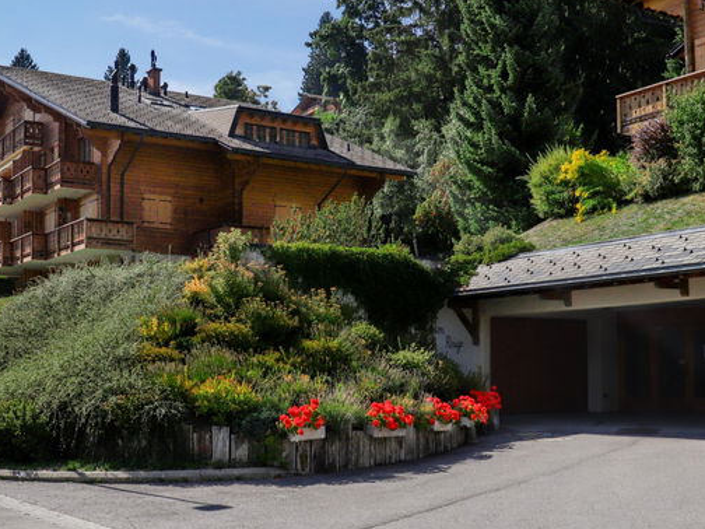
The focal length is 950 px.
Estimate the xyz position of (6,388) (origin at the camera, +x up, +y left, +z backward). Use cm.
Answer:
(-222, 619, -1663)

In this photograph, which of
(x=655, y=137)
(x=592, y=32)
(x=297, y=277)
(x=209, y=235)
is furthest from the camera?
(x=592, y=32)

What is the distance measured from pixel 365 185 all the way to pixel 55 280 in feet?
56.0

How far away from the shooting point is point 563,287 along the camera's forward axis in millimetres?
19728

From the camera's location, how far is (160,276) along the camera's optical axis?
20.7 meters

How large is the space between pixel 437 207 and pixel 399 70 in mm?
17994

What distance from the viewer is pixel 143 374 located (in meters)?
15.7

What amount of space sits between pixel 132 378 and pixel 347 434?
12.0 feet

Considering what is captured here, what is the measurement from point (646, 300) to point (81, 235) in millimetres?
19534

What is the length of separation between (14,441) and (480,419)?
8297mm

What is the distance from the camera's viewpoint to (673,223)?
954 inches

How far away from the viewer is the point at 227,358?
16539 mm

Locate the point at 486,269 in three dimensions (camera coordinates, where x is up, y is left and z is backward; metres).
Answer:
(-0.12, -3.24, -23.41)

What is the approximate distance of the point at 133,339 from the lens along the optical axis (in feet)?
56.5

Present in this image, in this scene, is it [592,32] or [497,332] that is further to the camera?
[592,32]

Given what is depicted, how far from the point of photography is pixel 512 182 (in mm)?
34503

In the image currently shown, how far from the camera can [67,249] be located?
108 ft

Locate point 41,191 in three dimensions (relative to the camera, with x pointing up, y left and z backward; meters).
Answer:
(2.83, 11.97, -35.78)

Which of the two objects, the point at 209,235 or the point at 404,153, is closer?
the point at 209,235

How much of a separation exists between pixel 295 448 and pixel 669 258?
8423 millimetres

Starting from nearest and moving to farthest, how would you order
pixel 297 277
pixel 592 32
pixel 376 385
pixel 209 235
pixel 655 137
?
1. pixel 376 385
2. pixel 297 277
3. pixel 655 137
4. pixel 209 235
5. pixel 592 32

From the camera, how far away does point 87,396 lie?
595 inches
